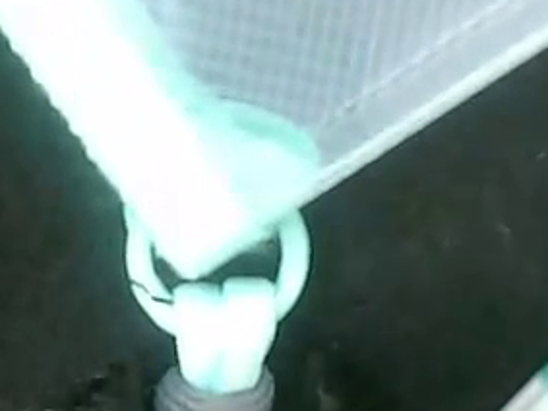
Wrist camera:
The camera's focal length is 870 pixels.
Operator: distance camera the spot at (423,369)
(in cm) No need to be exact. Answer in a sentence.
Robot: Along the camera's viewing axis, the spot at (423,369) is 13 centimeters out.
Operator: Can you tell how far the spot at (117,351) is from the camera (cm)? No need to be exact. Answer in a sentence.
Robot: Measured from the camera, the spot at (117,351) is 13 centimeters away.
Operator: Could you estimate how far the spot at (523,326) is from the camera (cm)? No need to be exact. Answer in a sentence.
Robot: Along the camera's viewing axis, the spot at (523,326) is 13 centimeters out.
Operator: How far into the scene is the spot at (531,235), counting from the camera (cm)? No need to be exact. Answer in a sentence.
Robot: The camera's distance to the spot at (531,235) comes out to 13 centimeters.
